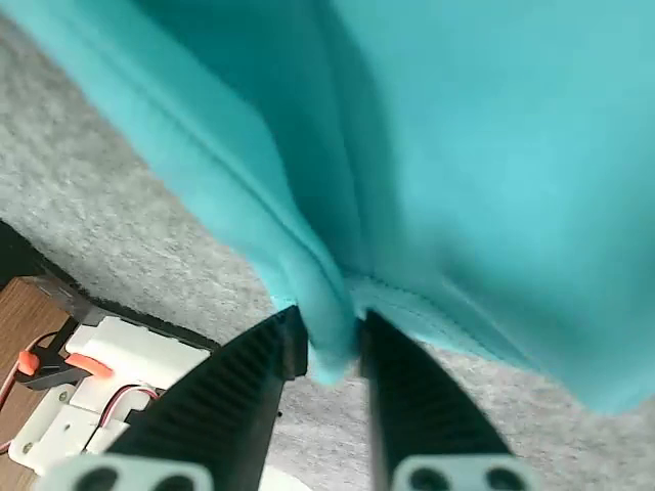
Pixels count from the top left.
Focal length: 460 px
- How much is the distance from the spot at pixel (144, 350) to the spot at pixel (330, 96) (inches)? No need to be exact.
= 7
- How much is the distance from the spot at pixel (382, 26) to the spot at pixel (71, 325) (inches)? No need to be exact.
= 10
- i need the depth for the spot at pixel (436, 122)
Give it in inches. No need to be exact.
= 3
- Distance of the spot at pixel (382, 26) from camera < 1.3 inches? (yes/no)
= No.
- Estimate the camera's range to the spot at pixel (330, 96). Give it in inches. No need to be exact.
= 3
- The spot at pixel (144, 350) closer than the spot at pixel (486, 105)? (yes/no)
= No.
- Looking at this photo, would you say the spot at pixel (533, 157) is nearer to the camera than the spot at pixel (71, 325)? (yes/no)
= Yes.
